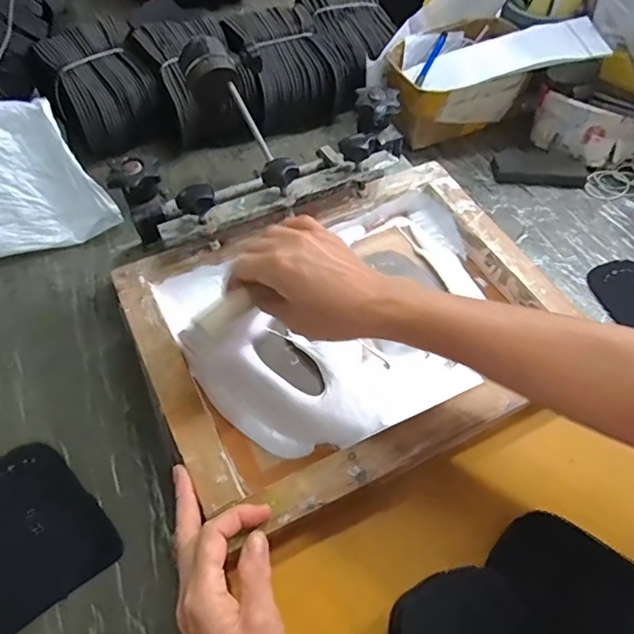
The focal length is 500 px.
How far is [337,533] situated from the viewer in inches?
14.61

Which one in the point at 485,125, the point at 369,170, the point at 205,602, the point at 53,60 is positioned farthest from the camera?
the point at 485,125

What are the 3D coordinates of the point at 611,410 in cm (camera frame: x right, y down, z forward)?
(17.3, 5.5, 29.7)

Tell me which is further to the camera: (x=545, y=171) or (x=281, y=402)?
(x=545, y=171)

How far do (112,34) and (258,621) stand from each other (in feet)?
2.305

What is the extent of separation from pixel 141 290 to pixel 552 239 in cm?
46.1

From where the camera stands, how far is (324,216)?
507 mm

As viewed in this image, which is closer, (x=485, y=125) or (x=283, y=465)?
(x=283, y=465)

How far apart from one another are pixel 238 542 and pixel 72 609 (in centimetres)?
15.7

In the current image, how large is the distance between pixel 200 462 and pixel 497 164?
0.526 metres

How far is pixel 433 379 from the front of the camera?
41.6cm

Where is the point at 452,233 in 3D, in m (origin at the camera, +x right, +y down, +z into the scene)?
(0.138, -0.085, 0.514)

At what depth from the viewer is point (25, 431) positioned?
46.4cm

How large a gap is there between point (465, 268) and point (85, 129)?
0.491 meters

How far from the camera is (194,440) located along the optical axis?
37.6 cm

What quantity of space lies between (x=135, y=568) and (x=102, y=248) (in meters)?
0.355

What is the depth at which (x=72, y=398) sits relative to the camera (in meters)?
0.484

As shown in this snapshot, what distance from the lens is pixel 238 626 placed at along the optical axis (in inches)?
11.48

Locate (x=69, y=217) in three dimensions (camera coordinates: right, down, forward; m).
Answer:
(-0.285, -0.115, 0.580)

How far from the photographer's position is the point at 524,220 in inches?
24.12

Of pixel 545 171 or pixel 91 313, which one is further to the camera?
pixel 545 171

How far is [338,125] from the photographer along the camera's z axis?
701 mm

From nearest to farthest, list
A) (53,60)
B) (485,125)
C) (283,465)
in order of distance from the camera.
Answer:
(283,465) < (53,60) < (485,125)
